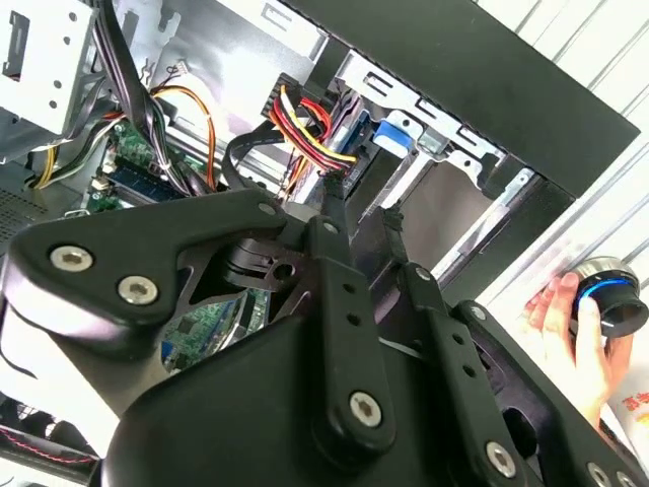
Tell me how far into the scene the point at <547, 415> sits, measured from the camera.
Close to 89 millimeters.
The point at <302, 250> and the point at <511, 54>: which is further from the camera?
The point at <511, 54> is farther.
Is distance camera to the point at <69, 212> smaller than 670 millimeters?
yes
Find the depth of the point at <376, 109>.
It's 186 millimeters away.
